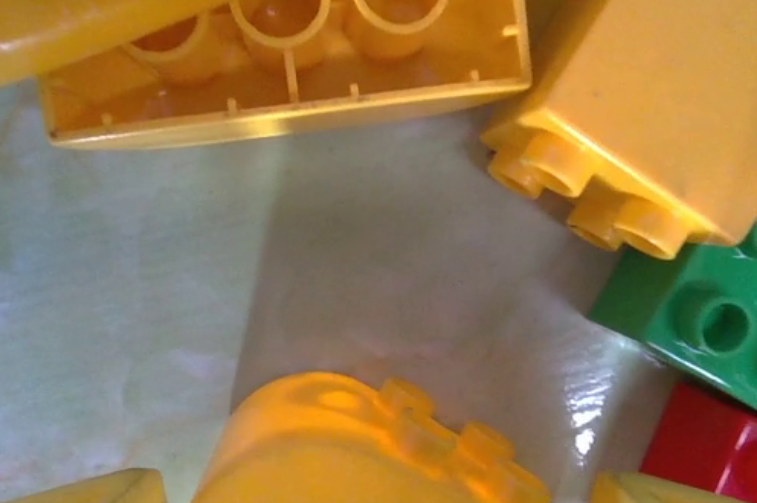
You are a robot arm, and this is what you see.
the orange-yellow container @ column 405, row 31 sideways distance from gripper: right: 3 mm
wrist cam up-down from the gripper's centerline to the orange-yellow container @ column 405, row 31: up: 62 mm
fingers to the orange-yellow container @ column 405, row 31 forward along the tool axis: 16 mm
